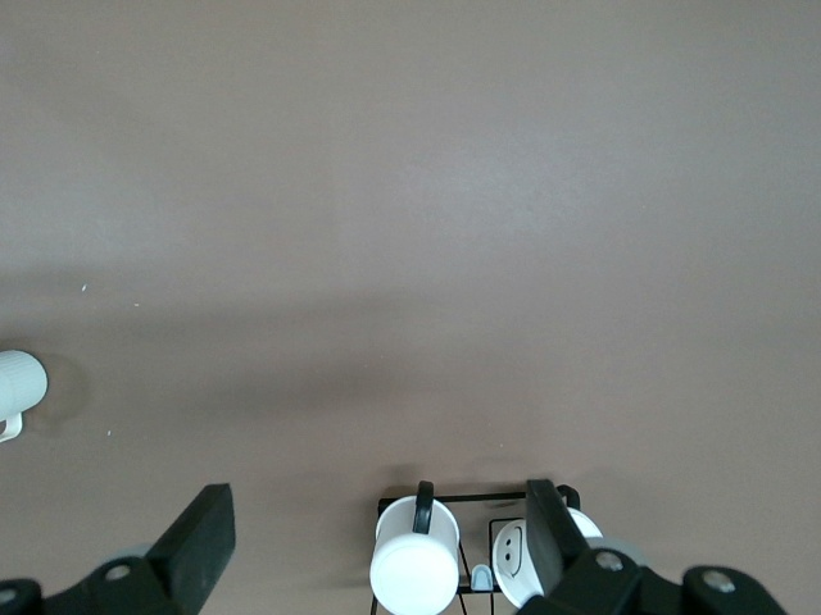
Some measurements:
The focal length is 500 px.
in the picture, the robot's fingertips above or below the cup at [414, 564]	above
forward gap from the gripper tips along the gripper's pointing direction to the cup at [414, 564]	28.3 cm
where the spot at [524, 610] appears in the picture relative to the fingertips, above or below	below
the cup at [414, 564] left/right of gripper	right
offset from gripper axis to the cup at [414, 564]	1.5 cm right and 21.7 cm down
